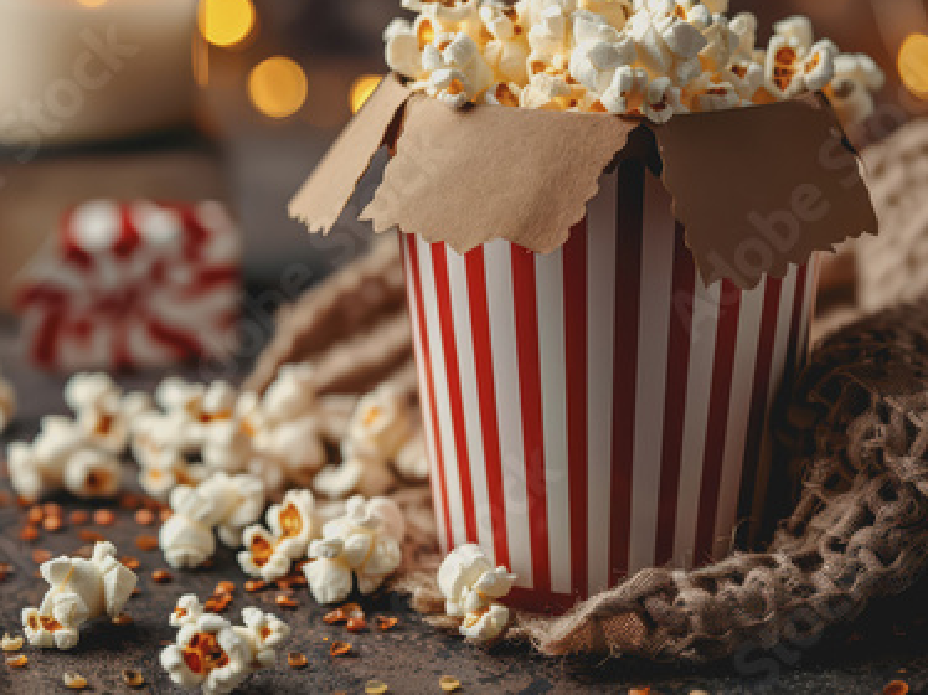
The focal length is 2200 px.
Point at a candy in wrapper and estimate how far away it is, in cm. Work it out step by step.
Location: (132, 286)
Opposite edges: (23, 316), (236, 259)
Span in pixels = sqrt((236 - 23)^2 + (316 - 259)^2) = 220 px
True span ≈ 7.5 cm
Distance from the camera = focal length * true span / span in pixels = 2200 * 7.5 / 220 = 75.0 cm
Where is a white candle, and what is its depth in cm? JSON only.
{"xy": [80, 38], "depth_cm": 76.6}
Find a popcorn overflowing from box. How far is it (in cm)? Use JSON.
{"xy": [601, 256], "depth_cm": 53.5}
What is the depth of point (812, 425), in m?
0.565
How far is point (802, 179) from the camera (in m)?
0.529
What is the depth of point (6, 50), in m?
0.773
